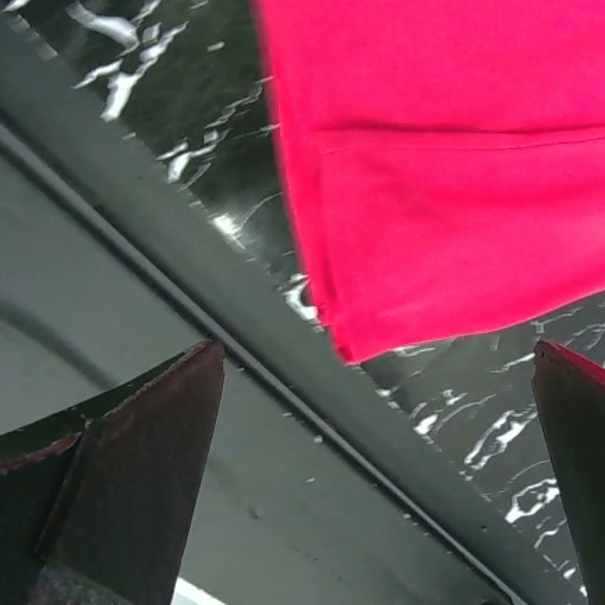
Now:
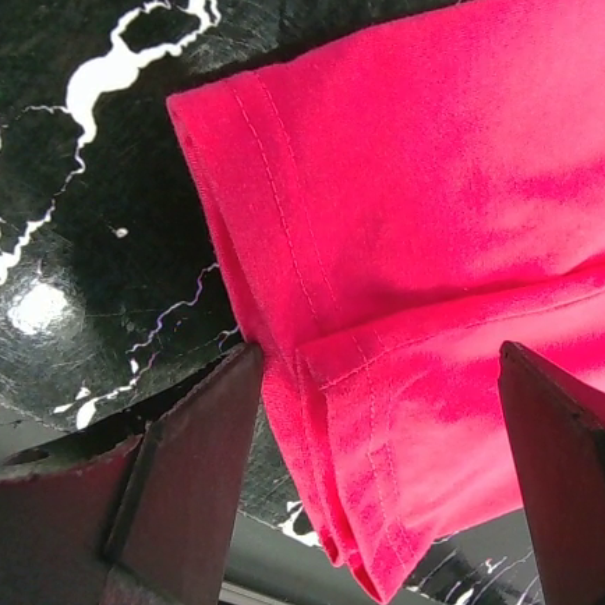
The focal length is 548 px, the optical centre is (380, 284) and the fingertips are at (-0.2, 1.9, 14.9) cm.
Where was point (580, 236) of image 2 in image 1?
[514, 103]
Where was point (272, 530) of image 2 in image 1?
[276, 294]
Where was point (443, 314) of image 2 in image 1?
[410, 135]
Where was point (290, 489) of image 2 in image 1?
[298, 259]
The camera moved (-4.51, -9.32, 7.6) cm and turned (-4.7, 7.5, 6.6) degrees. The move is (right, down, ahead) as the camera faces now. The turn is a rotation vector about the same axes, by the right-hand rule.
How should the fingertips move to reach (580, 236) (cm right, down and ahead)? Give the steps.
Same point in image 1: (514, 103)
Lens distortion: small
With the camera's turn undone = (514, 103) rotated by (4.7, -7.5, -6.6) degrees = (419, 46)
Disparity in y = 46 - 236 = -190 px
Pixels from centre = 46 - 284 = -238 px
Depth = (focal length * move down - pixels from centre * move ahead) / disparity = (548 * (-9.32) - (-238) * 7.6) / (-190) = (-5107.36 - (-1808.8)) / (-190) = -3298.56 / (-190) = 17.4 cm
Right of the camera = (x - centre x) * depth / focal length = (580 - 380) * 17.4 / 548 = 6.4 cm
Down from the camera = (y - centre y) * depth / focal length = (236 - 284) * 17.4 / 548 = -1.5 cm
From the fingertips = (right, down, depth) - fingertips = (6.4, -1.5, 17.4) - (-0.2, 1.9, 14.9) = (6.6, -3.4, 2.5) cm
If I closed now, would that point be between the fingertips? no
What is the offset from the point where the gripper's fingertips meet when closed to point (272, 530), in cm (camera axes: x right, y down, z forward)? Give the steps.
Same point in image 1: (276, 294)
Lens distortion: small
With the camera's turn undone = (276, 294) rotated by (4.7, -7.5, -6.6) degrees = (199, 265)
Disparity in y = 265 - 530 = -265 px
Pixels from centre = 265 - 284 = -19 px
Depth = (focal length * move down - pixels from centre * move ahead) / disparity = (548 * (-9.32) - (-19) * 7.6) / (-265) = (-5107.36 - (-144.4)) / (-265) = -4962.96 / (-265) = 18.7 cm
Right of the camera = (x - centre x) * depth / focal length = (272 - 380) * 18.7 / 548 = -3.7 cm
Down from the camera = (y - centre y) * depth / focal length = (530 - 284) * 18.7 / 548 = 8.4 cm
From the fingertips = (right, down, depth) - fingertips = (-3.7, 8.4, 18.7) - (-0.2, 1.9, 14.9) = (-3.5, 6.5, 3.8) cm
If I closed now, would that point be between the fingertips? no
